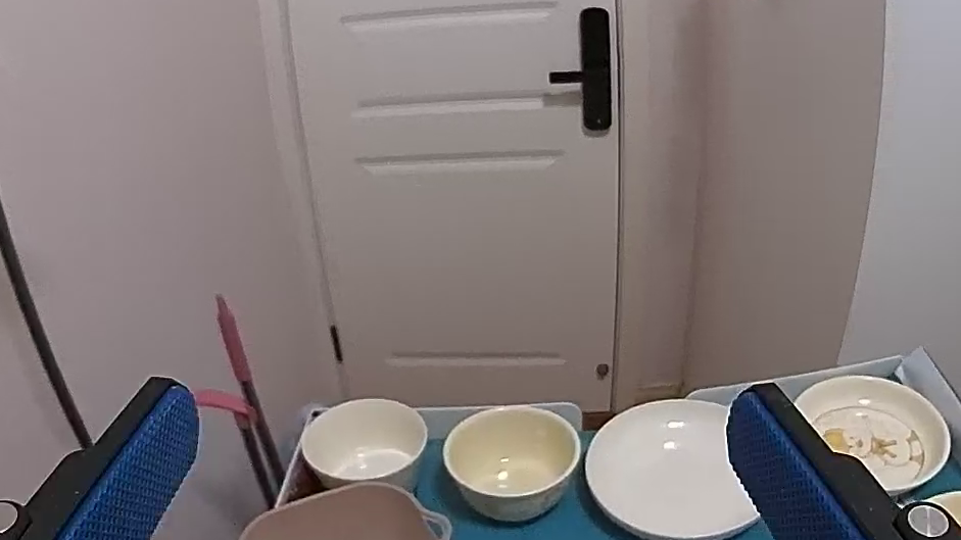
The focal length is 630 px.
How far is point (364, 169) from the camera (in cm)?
149.0
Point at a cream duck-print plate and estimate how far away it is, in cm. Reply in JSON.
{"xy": [875, 434], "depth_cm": 52.4}
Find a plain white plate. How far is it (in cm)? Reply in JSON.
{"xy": [671, 485], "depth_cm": 54.7}
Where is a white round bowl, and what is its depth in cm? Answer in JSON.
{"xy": [365, 444], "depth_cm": 61.6}
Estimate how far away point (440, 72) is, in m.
1.363
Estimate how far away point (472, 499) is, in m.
0.531
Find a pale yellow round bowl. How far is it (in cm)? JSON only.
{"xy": [513, 461], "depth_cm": 59.0}
